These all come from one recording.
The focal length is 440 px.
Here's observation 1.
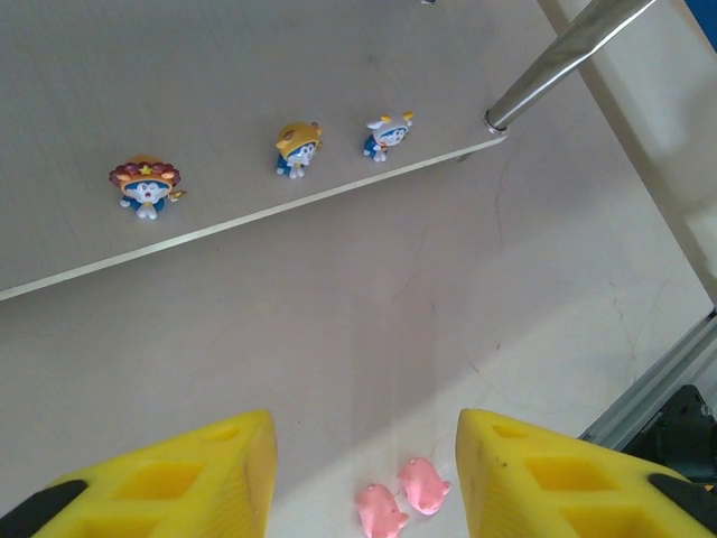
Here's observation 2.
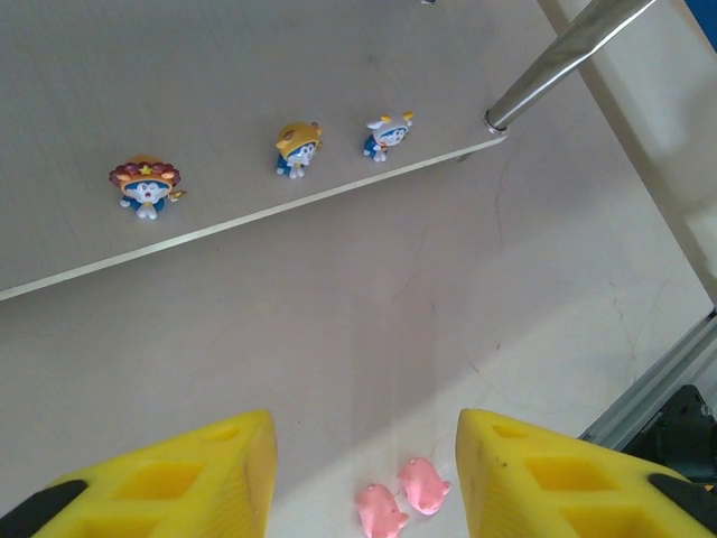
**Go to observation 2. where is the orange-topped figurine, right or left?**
Left.

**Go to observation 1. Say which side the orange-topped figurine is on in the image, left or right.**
Left.

